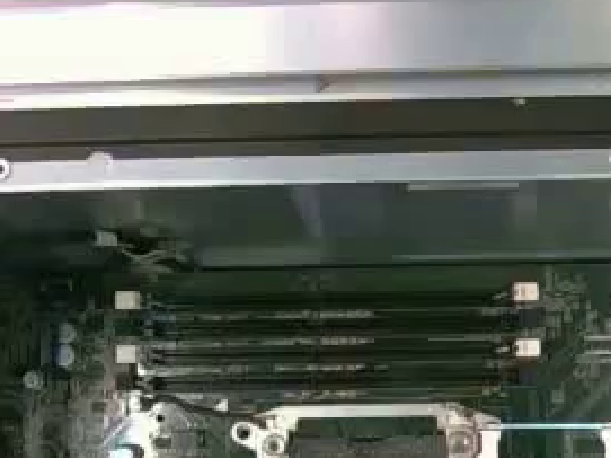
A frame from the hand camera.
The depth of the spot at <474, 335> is 33.5 cm.
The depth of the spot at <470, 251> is 32.8 cm.
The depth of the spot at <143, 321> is 33.8 cm.
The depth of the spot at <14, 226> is 28.7 cm.
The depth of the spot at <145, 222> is 30.3 cm.
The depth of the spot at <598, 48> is 38.5 cm.
